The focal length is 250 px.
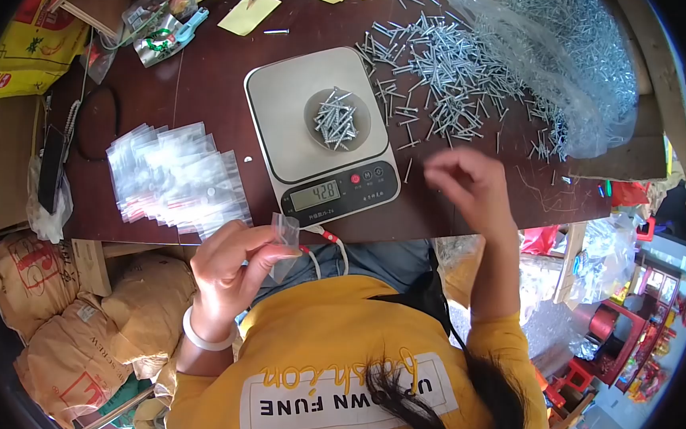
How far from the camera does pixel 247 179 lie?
291 millimetres

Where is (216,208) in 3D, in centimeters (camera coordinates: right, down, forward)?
(-16.3, -0.8, 28.7)

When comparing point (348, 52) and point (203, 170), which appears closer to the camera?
point (348, 52)

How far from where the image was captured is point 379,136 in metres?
0.271

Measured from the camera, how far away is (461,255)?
66.7 cm

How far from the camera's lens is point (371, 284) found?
0.347m

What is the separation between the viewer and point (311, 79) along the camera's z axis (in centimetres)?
25.0

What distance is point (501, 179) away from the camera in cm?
21.3

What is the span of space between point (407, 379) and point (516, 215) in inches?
14.06

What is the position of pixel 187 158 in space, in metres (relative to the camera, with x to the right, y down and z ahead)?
(-0.203, -0.073, 0.269)

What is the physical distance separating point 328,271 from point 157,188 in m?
0.275

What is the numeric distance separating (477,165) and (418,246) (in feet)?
0.655

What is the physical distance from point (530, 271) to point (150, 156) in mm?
1401

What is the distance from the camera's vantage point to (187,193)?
274 mm

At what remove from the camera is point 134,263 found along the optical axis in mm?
545

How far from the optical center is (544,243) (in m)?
0.710

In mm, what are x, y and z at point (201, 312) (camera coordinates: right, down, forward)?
(-145, 102, 208)

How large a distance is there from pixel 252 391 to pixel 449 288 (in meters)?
0.580

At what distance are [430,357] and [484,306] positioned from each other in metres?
0.154
